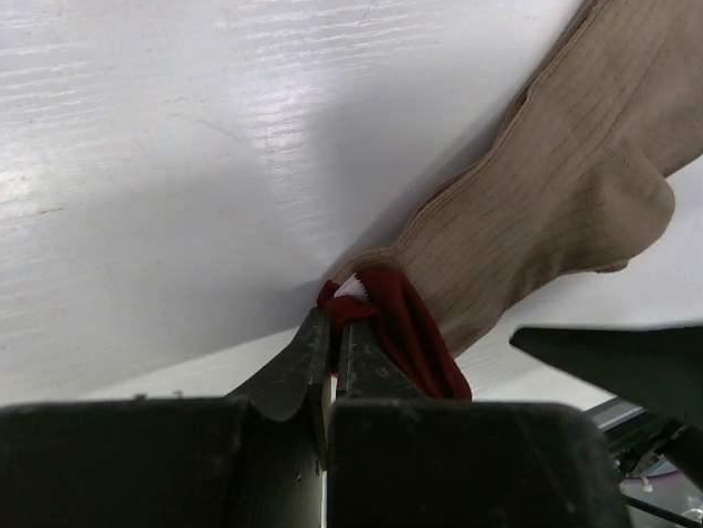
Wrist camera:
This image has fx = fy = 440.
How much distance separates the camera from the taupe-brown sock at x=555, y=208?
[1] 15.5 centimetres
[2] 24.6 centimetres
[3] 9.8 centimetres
1
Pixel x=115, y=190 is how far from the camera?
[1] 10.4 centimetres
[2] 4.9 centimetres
1
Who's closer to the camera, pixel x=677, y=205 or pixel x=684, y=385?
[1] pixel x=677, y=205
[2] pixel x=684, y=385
2
